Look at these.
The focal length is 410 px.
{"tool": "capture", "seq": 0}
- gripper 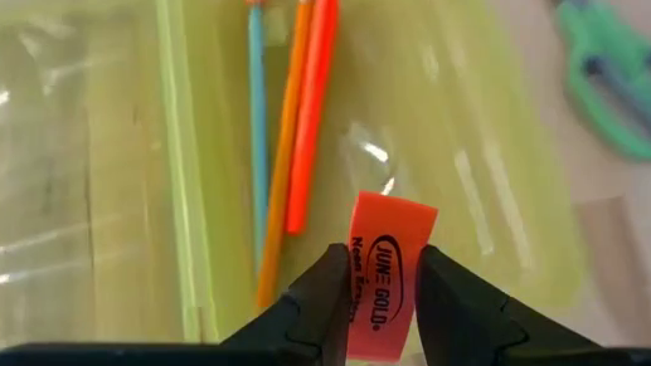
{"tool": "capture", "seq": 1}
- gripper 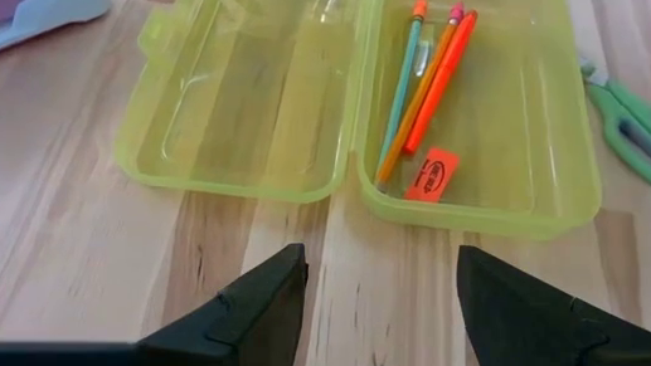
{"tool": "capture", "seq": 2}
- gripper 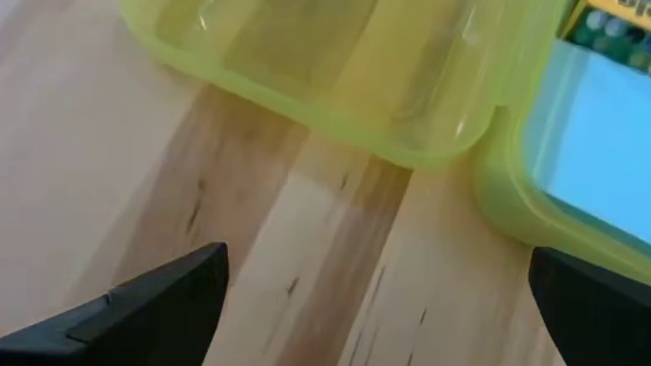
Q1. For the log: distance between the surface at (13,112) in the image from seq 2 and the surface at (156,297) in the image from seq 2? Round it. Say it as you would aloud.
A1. eleven centimetres

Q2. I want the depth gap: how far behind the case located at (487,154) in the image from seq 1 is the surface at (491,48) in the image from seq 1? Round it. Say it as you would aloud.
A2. five centimetres

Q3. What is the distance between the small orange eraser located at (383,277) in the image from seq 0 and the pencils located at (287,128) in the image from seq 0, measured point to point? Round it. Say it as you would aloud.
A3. twelve centimetres

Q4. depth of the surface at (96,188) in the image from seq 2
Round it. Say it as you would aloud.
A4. fourteen centimetres

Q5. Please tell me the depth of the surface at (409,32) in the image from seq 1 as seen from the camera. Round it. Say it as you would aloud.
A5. thirty-three centimetres

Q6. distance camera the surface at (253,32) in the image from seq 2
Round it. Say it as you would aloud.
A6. seventeen centimetres

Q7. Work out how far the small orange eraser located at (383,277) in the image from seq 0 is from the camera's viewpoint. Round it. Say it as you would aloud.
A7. ten centimetres

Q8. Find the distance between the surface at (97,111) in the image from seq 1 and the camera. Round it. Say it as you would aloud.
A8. twenty-eight centimetres

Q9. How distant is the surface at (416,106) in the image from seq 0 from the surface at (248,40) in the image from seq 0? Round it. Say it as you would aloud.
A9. ten centimetres

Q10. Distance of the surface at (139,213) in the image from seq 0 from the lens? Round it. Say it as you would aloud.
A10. twenty centimetres

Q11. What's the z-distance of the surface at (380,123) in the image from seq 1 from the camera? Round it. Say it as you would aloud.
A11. twenty-nine centimetres

